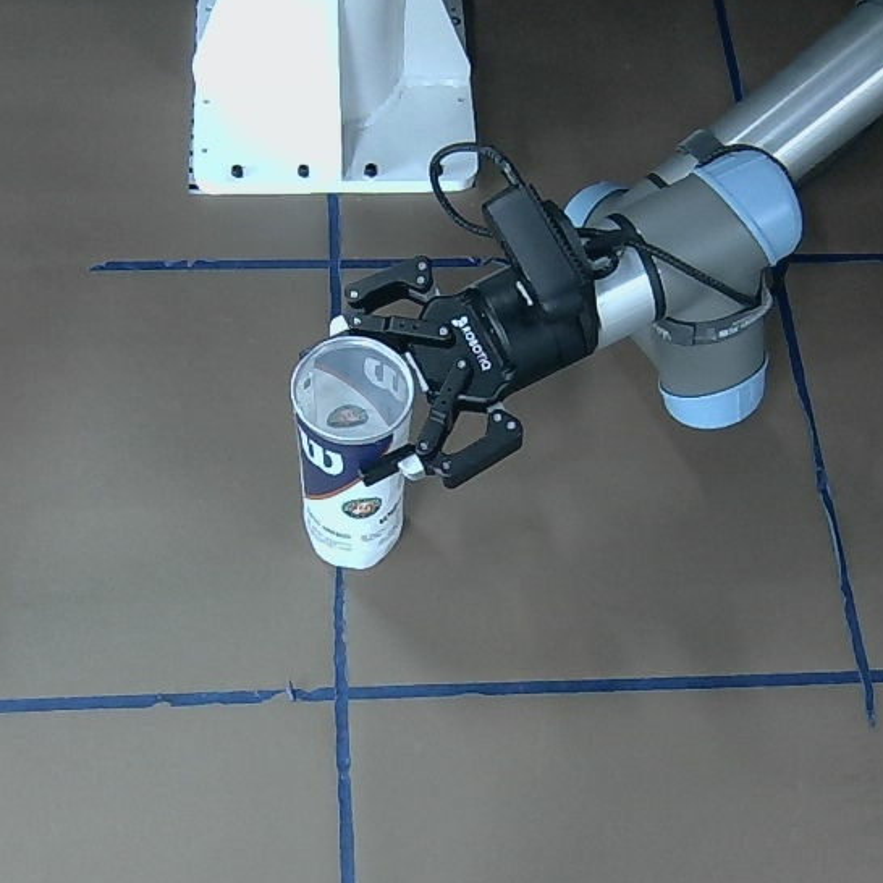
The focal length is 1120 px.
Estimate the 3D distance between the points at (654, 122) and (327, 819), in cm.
73.2
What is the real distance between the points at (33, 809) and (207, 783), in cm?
12.2
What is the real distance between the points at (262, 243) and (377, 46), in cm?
19.7
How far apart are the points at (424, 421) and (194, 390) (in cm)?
32.1
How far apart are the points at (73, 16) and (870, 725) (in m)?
0.99
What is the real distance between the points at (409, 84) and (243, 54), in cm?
15.7
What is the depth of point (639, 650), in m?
0.86
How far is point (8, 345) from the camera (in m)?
0.95
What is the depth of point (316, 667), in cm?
84.4
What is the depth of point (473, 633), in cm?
85.4
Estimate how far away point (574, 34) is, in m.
1.13
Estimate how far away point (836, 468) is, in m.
0.93
